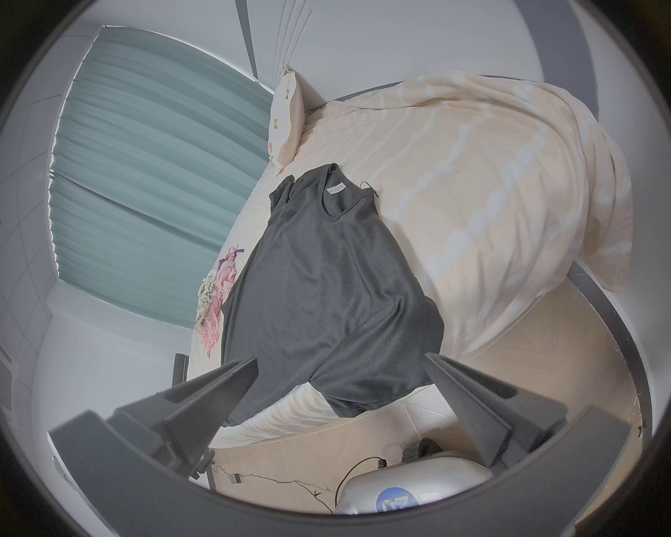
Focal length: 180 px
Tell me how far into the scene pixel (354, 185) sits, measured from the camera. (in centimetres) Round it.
Its depth is about 28 centimetres.

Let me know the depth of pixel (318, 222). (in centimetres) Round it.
Close to 30 centimetres.

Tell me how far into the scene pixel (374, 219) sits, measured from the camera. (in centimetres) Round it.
The depth is 20 centimetres.

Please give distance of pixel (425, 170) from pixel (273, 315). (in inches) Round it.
Looks like 13 inches.

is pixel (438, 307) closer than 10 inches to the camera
Yes.

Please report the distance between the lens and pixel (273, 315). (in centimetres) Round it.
About 32 centimetres from the camera.

